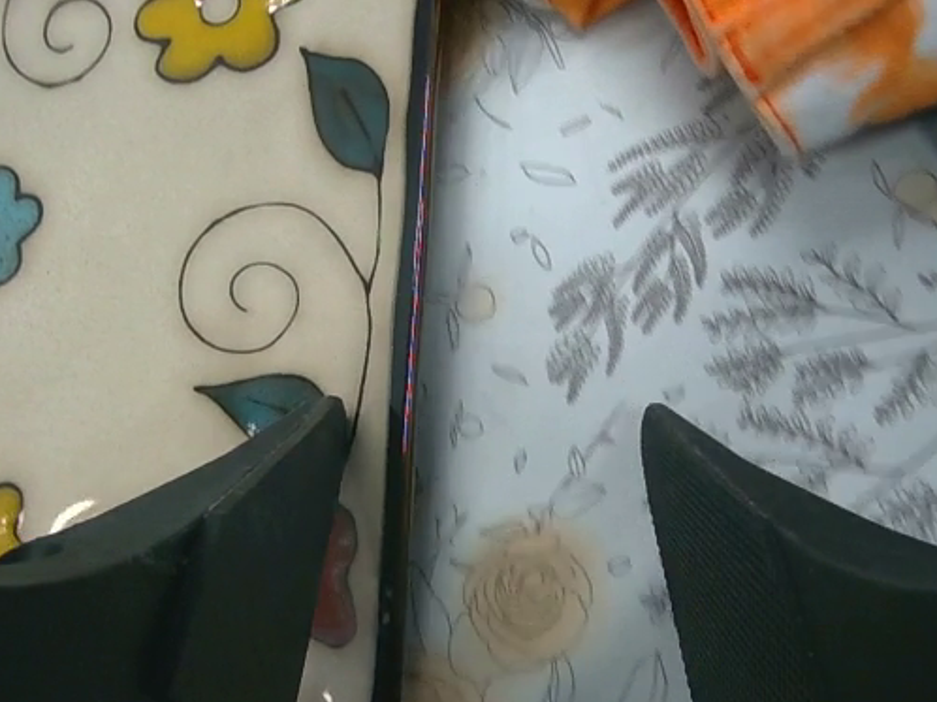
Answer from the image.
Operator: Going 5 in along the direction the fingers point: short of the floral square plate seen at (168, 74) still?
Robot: nope
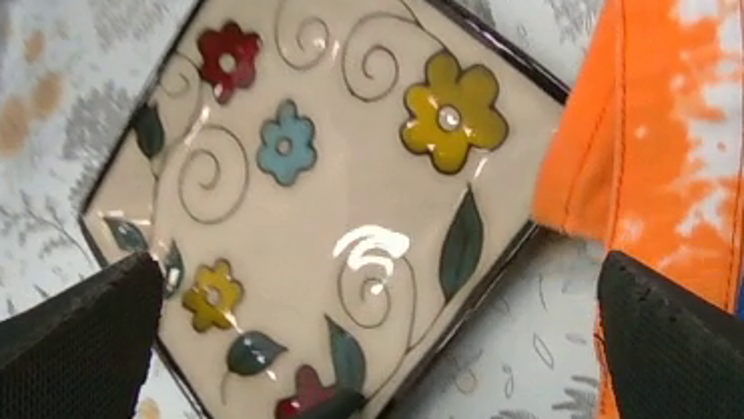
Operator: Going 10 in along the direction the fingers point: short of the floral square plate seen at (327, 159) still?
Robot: nope
